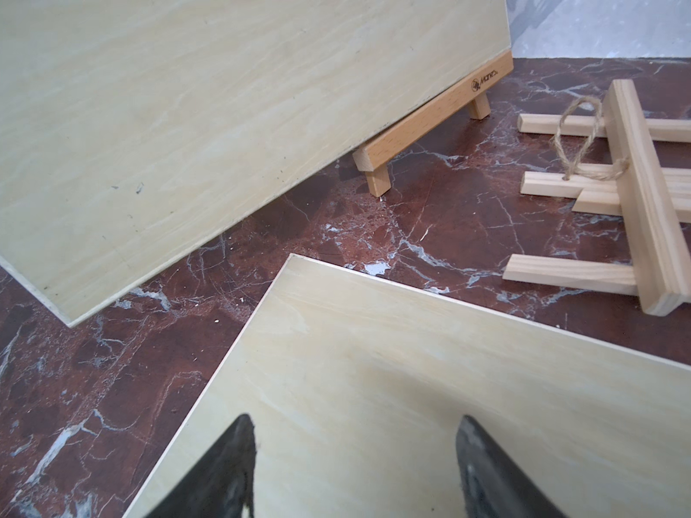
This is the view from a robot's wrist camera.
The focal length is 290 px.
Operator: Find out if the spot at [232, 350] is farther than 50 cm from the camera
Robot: Nope.
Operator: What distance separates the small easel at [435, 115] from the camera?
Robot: 26.5 cm.
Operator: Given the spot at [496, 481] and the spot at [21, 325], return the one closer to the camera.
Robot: The spot at [496, 481].
